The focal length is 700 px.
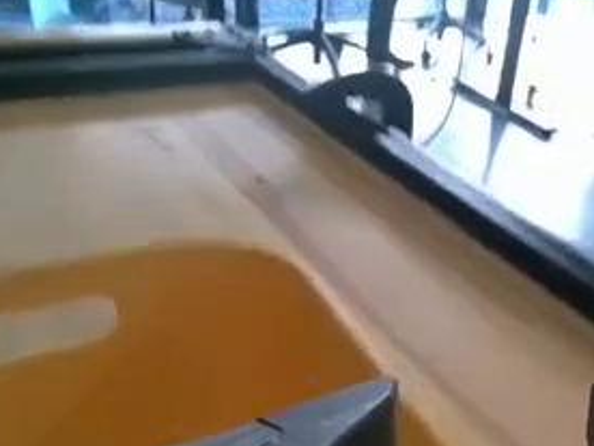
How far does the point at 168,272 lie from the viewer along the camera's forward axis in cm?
21.3

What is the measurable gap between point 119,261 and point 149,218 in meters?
0.192

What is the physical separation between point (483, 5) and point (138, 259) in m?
3.417

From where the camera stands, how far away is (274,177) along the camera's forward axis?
45.3 cm

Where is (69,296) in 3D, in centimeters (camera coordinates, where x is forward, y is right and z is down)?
(20.5, -6.1, 2.1)

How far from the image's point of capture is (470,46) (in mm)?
3511

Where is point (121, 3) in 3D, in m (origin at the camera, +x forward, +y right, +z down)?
(3.410, -0.750, -0.964)

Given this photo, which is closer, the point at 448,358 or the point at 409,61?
the point at 448,358

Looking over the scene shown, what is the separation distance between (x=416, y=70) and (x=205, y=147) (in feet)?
10.034

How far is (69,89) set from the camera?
0.562m

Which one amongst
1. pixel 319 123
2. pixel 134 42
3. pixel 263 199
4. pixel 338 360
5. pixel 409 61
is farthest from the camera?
pixel 409 61

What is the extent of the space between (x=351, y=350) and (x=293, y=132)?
35.1 cm

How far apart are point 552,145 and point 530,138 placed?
0.097 m

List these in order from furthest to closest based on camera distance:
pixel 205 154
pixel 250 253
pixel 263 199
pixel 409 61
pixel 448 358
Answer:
pixel 409 61
pixel 205 154
pixel 263 199
pixel 448 358
pixel 250 253

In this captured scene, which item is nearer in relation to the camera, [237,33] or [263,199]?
[263,199]

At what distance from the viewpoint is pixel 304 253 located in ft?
1.212

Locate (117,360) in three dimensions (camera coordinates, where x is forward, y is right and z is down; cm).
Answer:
(21.6, -5.2, 4.1)

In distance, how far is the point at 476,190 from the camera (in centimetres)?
41.4

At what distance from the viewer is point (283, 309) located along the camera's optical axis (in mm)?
207

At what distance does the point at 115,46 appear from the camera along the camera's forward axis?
61.6 centimetres

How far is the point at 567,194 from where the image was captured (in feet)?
7.936

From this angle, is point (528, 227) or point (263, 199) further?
point (263, 199)

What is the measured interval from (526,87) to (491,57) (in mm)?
231
